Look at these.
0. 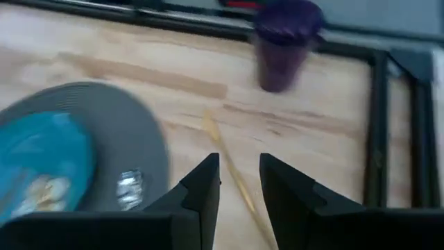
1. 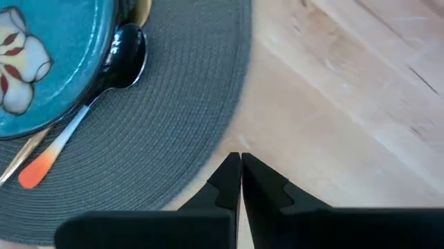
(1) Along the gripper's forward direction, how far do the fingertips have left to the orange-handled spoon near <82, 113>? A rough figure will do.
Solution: 8 cm
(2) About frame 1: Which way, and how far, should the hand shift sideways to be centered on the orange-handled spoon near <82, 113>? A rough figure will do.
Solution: 13 cm to the left
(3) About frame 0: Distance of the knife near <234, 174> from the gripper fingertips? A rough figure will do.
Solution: 21 cm
